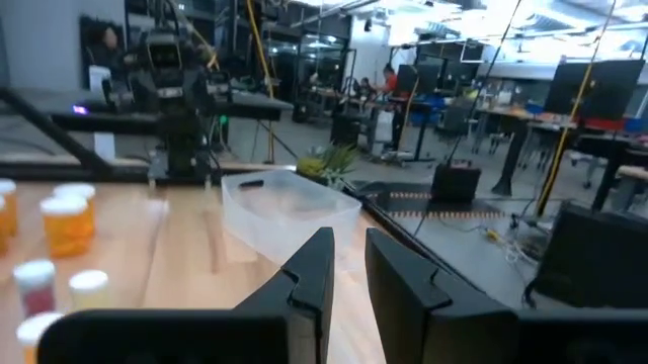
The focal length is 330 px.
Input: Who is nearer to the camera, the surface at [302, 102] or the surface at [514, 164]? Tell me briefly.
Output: The surface at [514, 164] sits closer.
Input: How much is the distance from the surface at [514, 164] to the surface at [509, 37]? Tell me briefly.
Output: Around 7.6 feet, point to point.
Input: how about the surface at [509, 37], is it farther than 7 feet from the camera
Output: Yes.
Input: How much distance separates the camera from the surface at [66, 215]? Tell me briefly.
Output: Its depth is about 1.3 feet.
